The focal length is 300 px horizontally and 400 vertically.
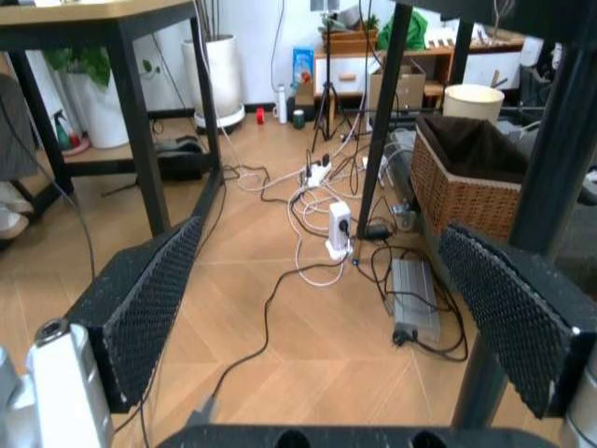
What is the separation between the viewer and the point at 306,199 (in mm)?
1592

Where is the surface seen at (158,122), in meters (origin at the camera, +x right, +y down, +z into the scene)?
(-1.189, -0.650, 2.550)

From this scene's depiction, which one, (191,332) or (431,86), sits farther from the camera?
(431,86)

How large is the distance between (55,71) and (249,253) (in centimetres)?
190.6

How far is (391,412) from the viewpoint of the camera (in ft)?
2.661

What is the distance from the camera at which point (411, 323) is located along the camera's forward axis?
953 mm

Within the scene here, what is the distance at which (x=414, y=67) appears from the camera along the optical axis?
211.9 centimetres

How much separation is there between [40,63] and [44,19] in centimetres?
177.8

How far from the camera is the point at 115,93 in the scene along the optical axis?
2.102m

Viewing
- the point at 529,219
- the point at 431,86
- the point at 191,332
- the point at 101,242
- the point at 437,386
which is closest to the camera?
the point at 529,219

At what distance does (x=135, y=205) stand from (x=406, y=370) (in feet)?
4.832

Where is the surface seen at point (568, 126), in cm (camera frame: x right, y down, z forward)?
(24.4, -6.7, 27.2)

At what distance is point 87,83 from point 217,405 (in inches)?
80.57

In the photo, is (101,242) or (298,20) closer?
(101,242)

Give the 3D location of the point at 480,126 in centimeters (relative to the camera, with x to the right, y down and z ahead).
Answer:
(78.8, -31.8, 129.9)

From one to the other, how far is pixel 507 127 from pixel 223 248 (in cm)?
163.7

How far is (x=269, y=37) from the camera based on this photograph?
243.8cm

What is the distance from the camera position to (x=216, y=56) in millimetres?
2076

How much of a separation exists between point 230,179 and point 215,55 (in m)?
0.744

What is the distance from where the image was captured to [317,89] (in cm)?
230.0

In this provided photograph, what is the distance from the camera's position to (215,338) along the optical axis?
1.004 m

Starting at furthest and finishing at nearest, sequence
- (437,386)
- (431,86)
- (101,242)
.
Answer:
(431,86)
(101,242)
(437,386)

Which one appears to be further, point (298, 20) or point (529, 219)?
point (298, 20)
